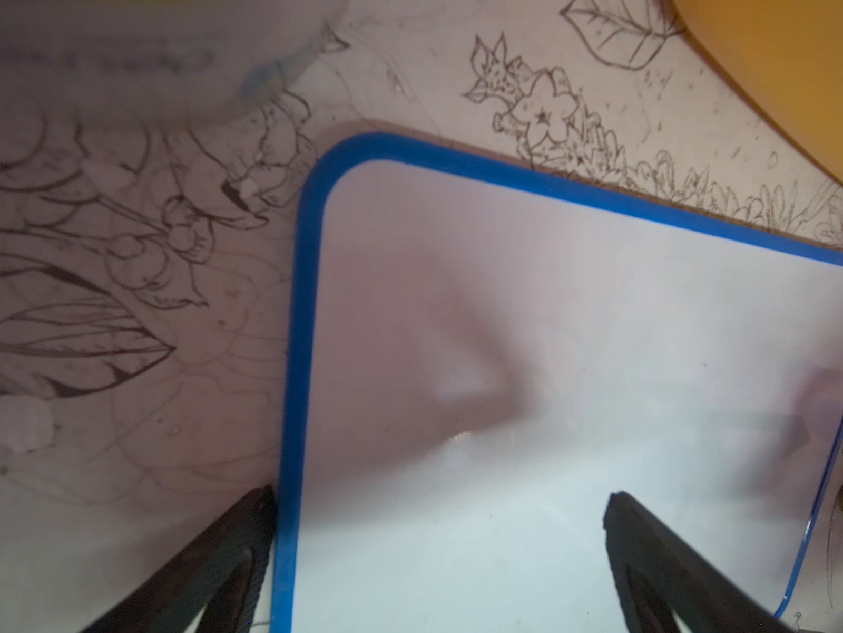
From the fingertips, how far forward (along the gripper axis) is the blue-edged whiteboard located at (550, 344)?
The blue-edged whiteboard located at (550, 344): 40 mm.
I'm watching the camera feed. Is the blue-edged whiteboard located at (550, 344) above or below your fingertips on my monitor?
The blue-edged whiteboard located at (550, 344) appears above the fingertips in the picture.
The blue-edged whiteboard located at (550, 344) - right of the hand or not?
Yes.
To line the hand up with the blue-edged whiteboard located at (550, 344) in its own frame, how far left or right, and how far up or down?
It's 37 mm right and 24 mm up in the gripper's frame.
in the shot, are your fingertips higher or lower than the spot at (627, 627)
The fingertips are higher in the shot.
